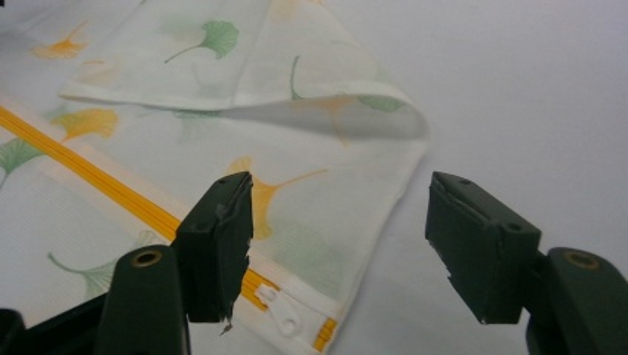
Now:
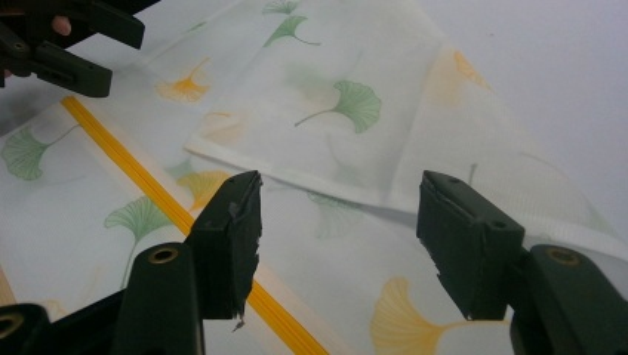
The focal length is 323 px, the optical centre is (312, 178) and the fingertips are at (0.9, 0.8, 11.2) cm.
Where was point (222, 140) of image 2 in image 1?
[95, 82]
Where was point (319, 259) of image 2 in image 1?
[179, 158]
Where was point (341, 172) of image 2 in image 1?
[201, 90]
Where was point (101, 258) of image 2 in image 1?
out of view
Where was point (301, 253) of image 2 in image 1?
[164, 157]
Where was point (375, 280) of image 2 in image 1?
[225, 163]
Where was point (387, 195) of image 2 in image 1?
[234, 97]
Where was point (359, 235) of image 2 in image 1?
[213, 134]
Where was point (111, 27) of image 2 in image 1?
out of view
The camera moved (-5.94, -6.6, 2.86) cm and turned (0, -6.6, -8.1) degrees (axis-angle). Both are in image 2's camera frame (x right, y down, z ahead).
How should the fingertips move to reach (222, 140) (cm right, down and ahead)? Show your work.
Same point in image 1: (95, 82)
Lens distortion: small
With the camera's turn undone = (95, 82) rotated by (0, 6.6, 8.1) degrees = (159, 63)
Disparity in y = 63 − 140 = -77 px
Pixels from centre = 63 − 178 = -115 px
Depth = (focal length × move down − pixels from centre × move ahead) ÷ disparity = (323 × (-6.6) − (-115) × 2.86) ÷ (-77) = (-2131.8 − (-328.9)) ÷ (-77) = -1802.9 ÷ (-77) = 23.4 cm
Right of the camera = (x − centre x) × depth ÷ focal length = (222 − 312) × 23.4 ÷ 323 = -6.5 cm
Down from the camera = (y − centre y) × depth ÷ focal length = (140 − 178) × 23.4 ÷ 323 = -2.8 cm
From the fingertips = (right, down, depth) − fingertips = (-6.5, -2.8, 23.4) − (0.9, 0.8, 11.2) = (-7.4, -3.6, 12.2) cm
Between the fingers? no
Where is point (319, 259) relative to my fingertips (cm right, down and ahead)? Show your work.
Same point in image 1: (179, 158)
Lens distortion: small
With the camera's turn undone = (179, 158) rotated by (0, 6.6, 8.1) degrees = (225, 144)
Disparity in y = 144 − 259 = -115 px
Pixels from centre = 144 − 178 = -34 px
Depth = (focal length × move down − pixels from centre × move ahead) ÷ disparity = (323 × (-6.6) − (-34) × 2.86) ÷ (-115) = (-2131.8 − (-97.24)) ÷ (-115) = -2034.56 ÷ (-115) = 17.7 cm
Right of the camera = (x − centre x) × depth ÷ focal length = (319 − 312) × 17.7 ÷ 323 = 0.4 cm
Down from the camera = (y − centre y) × depth ÷ focal length = (259 − 178) × 17.7 ÷ 323 = 4.4 cm
From the fingertips = (right, down, depth) − fingertips = (0.4, 4.4, 17.7) − (0.9, 0.8, 11.2) = (-0.5, 3.6, 6.5) cm
Between the fingers? no
